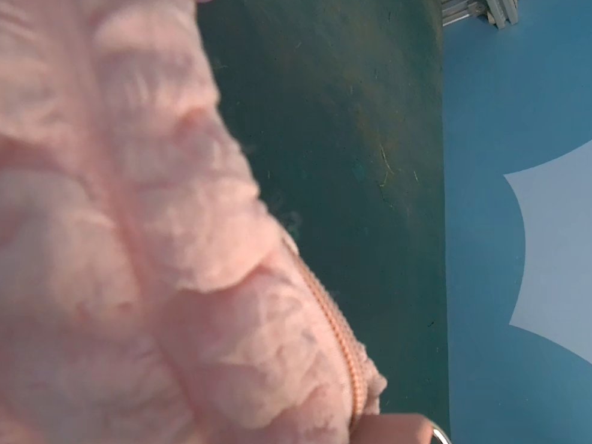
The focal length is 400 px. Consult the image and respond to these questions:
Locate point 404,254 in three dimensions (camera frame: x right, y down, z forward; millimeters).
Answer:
(126, 36, 447)

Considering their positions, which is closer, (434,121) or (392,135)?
(392,135)

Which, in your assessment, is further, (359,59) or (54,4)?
(359,59)

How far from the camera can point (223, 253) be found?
0.070m

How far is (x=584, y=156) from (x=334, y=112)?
1.208 ft

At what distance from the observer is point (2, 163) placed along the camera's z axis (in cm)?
6.9

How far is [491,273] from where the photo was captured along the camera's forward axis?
54.3cm

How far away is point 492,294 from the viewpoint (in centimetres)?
53.7

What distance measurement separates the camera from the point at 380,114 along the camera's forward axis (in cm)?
42.7

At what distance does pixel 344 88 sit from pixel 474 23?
0.368 meters

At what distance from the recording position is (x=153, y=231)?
0.229ft

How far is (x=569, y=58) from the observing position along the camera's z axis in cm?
52.3

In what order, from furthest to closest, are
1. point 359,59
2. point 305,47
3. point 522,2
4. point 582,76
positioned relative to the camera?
point 522,2
point 582,76
point 359,59
point 305,47

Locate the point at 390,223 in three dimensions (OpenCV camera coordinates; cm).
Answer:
(10.3, 0.3, 42.5)

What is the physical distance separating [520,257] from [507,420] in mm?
220

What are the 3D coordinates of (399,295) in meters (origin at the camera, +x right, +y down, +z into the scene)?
(0.117, 0.077, 0.430)

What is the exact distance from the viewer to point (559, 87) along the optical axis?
0.523 meters

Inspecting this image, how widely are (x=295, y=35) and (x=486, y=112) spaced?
1.233 ft

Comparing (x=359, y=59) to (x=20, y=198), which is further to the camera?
(x=359, y=59)

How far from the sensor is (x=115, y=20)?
73mm

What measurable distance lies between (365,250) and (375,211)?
0.041 metres

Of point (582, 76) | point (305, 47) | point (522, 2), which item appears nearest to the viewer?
point (305, 47)

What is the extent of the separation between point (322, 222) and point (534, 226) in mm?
357
